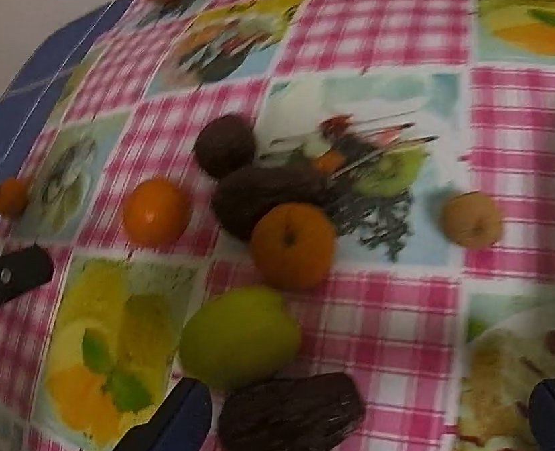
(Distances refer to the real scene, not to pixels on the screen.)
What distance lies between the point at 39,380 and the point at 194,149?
179mm

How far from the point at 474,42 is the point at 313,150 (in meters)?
0.117

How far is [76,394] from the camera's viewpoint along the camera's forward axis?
0.209m

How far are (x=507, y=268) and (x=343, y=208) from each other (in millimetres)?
81

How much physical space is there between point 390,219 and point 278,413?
0.099 m

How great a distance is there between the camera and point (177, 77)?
1.004ft

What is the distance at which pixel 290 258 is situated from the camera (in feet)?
0.533

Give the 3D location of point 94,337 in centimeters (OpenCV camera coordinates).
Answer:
(-11.1, 6.2, 22.1)

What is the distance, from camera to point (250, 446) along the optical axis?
130 mm

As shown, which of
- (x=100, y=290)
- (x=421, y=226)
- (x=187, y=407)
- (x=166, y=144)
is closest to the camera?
(x=187, y=407)

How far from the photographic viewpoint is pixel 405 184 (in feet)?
0.611

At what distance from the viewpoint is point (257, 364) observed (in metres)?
0.146

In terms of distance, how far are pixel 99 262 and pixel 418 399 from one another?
203mm

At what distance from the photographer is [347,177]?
20.1cm

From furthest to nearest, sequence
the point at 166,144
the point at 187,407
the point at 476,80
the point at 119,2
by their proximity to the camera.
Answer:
1. the point at 119,2
2. the point at 166,144
3. the point at 476,80
4. the point at 187,407

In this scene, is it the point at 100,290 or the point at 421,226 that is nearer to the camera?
the point at 421,226

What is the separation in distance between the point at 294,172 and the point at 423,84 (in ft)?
0.294

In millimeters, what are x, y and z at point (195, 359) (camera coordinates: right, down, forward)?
(-33, 51, 153)

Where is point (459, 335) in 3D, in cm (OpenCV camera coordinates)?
(7.0, 4.3, 14.5)

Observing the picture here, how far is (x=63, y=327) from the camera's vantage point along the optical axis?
237mm

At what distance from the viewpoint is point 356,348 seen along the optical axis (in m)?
0.159

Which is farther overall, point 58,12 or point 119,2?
point 58,12

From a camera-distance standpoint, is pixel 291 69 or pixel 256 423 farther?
pixel 291 69
